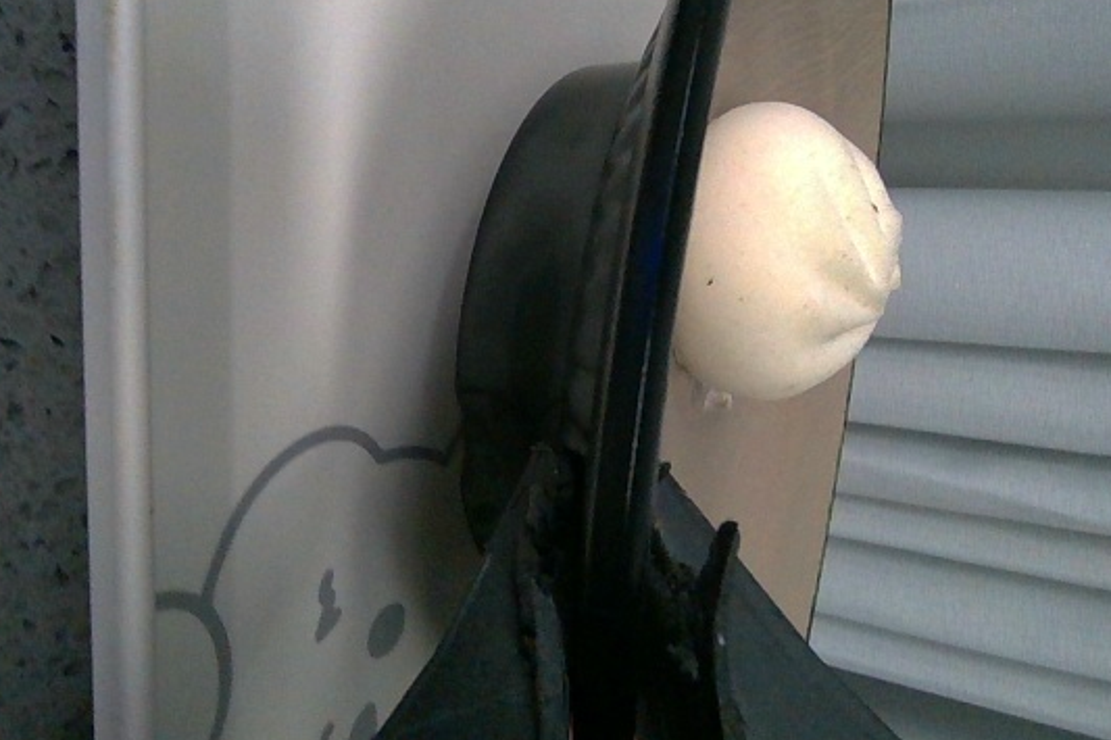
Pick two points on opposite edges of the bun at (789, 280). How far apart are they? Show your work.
Physical size ≈ 5.1 cm
Edges: (769, 399), (818, 118)
Apparent size = √((818 − 769)² + (399 − 118)²) = 285 px
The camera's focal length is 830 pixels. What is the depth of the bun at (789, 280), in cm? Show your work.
Distance = focal length × physical size / apparent size = 830 × 5.1 / 285 = 14.9 cm
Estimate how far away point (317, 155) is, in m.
0.119
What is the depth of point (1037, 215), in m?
0.310
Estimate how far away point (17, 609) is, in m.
0.086
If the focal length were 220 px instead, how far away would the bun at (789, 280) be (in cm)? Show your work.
Distance = focal length × physical size / apparent size = 220 × 5.1 / 285 = 3.9 cm
